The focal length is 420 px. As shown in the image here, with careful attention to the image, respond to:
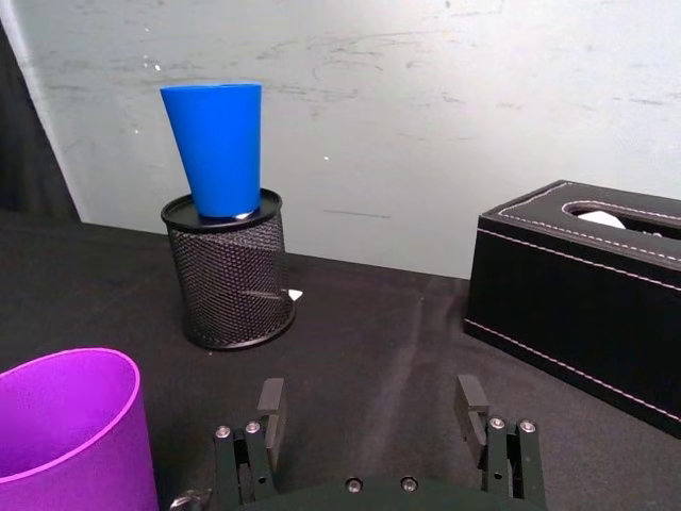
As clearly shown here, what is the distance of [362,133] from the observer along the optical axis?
65.0cm

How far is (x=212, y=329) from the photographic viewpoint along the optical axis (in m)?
0.30

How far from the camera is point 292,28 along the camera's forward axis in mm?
623

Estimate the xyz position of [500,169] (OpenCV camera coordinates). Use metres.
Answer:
(0.229, -0.123, 0.594)

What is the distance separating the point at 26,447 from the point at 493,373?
254mm

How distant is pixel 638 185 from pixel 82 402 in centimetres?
63.2

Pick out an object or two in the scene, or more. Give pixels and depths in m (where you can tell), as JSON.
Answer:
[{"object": "black leather tissue box", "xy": [581, 286], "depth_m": 0.239}, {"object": "black wire-mesh pen holder", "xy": [232, 276]}, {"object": "purple cup", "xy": [64, 425], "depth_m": 0.181}, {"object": "blue cup", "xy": [220, 148], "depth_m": 0.259}]

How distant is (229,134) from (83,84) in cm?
77.3

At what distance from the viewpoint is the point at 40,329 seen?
1.103 ft

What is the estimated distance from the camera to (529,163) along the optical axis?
0.58 metres

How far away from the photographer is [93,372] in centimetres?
17.7

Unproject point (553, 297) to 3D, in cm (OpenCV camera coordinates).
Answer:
(13.1, 2.5, 25.4)

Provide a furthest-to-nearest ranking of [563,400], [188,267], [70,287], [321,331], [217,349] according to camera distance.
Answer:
[70,287] > [321,331] > [217,349] > [188,267] > [563,400]

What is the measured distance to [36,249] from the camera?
482 mm

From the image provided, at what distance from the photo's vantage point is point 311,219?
2.479 feet

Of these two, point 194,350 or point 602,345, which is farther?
point 194,350

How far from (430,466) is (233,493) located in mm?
130

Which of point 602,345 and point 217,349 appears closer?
point 602,345
